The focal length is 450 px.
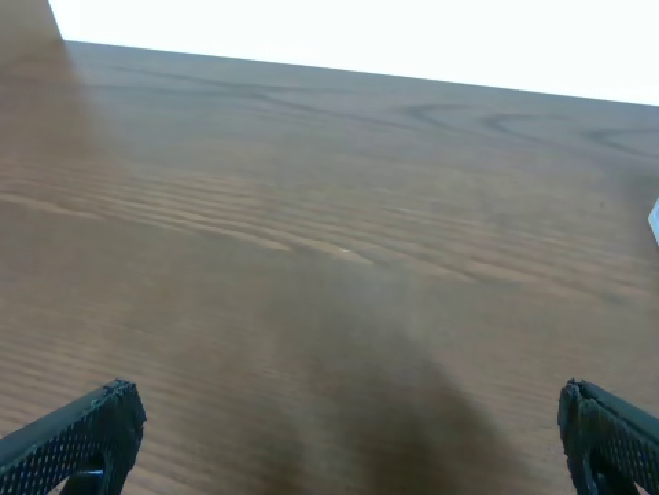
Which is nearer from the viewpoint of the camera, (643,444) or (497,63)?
(643,444)

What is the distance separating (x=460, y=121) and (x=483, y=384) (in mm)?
324

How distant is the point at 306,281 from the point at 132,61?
0.468 metres

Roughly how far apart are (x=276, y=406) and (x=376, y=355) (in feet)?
0.216

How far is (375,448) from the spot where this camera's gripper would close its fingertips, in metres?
0.152

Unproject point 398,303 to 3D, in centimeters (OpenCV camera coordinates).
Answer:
(4.7, 3.7, 29.9)

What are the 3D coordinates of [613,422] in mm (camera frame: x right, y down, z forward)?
(49, 30, 75)

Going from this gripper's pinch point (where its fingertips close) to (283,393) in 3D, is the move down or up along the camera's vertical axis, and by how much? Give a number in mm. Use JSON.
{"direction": "down", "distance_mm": 48}

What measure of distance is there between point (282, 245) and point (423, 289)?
110mm

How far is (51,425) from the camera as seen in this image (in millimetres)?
72

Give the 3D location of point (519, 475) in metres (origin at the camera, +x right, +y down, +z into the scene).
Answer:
(0.095, 0.114, 0.218)

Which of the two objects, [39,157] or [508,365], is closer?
[508,365]

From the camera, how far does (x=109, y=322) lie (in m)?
0.288

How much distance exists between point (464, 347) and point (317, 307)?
0.097m

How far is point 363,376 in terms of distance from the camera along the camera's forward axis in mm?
259

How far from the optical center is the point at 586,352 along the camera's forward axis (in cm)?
27.0

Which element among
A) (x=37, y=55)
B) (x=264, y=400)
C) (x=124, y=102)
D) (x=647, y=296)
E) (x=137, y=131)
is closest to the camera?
(x=264, y=400)

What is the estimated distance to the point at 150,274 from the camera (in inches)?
12.52

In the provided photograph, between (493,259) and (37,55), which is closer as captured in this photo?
(493,259)

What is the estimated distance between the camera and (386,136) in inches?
18.13

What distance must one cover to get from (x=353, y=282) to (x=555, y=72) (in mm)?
415

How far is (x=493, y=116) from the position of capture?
500 mm

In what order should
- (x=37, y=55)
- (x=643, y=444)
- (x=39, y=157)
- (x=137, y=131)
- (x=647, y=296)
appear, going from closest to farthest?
(x=643, y=444), (x=647, y=296), (x=39, y=157), (x=137, y=131), (x=37, y=55)

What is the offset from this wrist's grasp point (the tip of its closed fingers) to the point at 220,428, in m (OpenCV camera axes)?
(-0.060, 0.061, 0.142)

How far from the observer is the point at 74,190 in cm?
39.0

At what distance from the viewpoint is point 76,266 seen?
0.324 m

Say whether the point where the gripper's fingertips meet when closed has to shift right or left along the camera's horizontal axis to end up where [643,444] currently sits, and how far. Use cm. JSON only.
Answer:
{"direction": "right", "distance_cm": 4.7}
